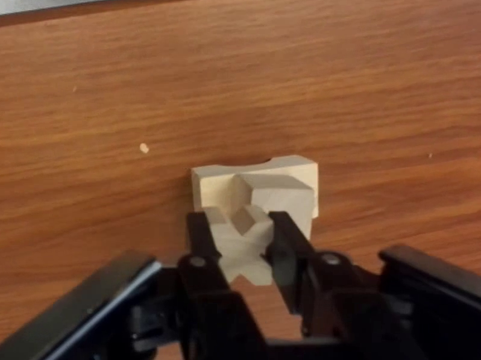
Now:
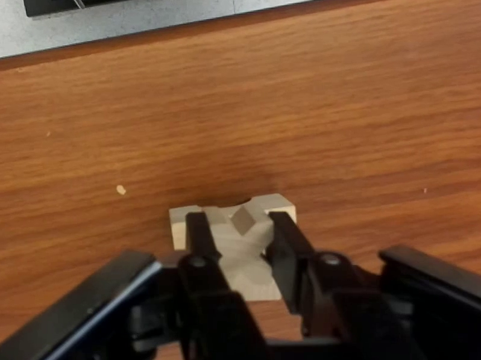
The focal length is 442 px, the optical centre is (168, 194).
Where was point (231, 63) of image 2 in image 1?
[256, 25]
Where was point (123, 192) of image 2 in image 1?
[146, 150]
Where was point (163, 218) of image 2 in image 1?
[185, 178]
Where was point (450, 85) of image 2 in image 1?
[458, 54]
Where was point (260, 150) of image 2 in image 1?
[280, 112]
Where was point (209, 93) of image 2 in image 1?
[234, 54]
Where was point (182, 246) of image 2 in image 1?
[209, 199]
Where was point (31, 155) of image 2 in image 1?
[56, 110]
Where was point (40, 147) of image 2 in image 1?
[65, 102]
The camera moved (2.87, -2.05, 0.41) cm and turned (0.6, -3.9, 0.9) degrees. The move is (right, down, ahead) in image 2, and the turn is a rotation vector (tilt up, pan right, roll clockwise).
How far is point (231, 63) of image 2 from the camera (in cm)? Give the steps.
Same point in image 1: (256, 25)
Lens distortion: small
Without the rotation = (256, 25) rotated by (-0.6, 3.9, -0.9) degrees = (285, 26)
Disparity in x = 285 - 231 = 54 px
Pixels from centre = 285 - 168 = 117 px
Depth = (focal length · move right - pixels from centre · move ahead) / disparity = (442 · 2.87 - 117 · 0.41) / 54 = (1268.54 - 47.97) / 54 = 1220.57 / 54 = 22.6 cm
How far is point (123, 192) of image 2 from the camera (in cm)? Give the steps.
Same point in image 1: (146, 150)
Lens distortion: small
Without the rotation = (146, 150) rotated by (-0.6, 3.9, -0.9) degrees = (175, 155)
Disparity in x = 175 - 123 = 52 px
Pixels from centre = 175 - 168 = 7 px
Depth = (focal length · move right - pixels from centre · move ahead) / disparity = (442 · 2.87 - 7 · 0.41) / 52 = (1268.54 - 2.87) / 52 = 1265.67 / 52 = 24.3 cm
